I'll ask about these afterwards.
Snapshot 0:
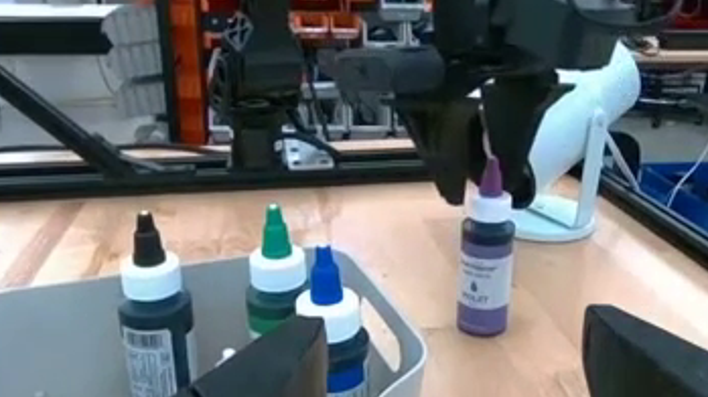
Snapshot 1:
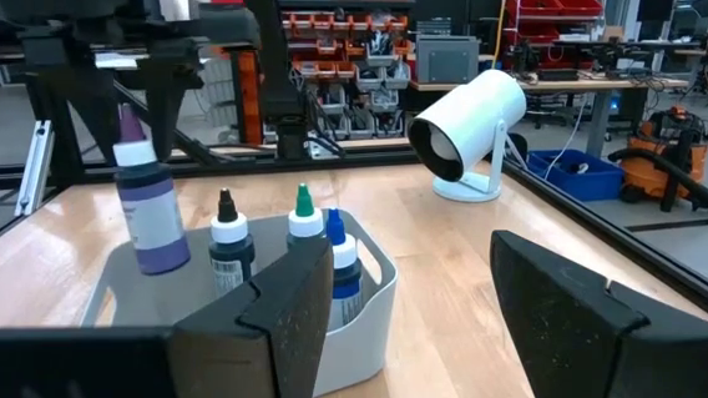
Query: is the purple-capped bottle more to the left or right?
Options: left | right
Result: left
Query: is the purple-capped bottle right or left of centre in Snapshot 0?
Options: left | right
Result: right
